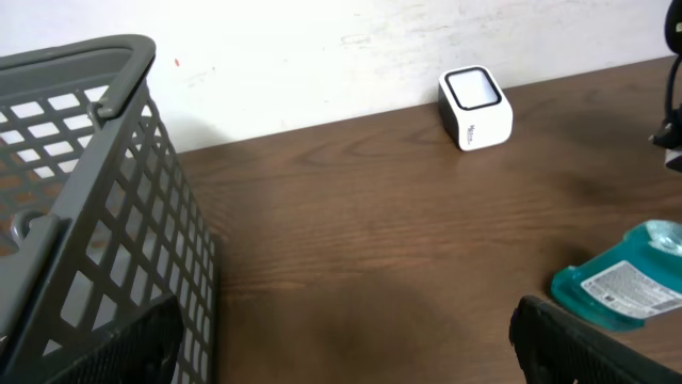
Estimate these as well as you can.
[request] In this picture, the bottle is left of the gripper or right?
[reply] right
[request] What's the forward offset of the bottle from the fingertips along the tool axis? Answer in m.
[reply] roughly 0.166 m
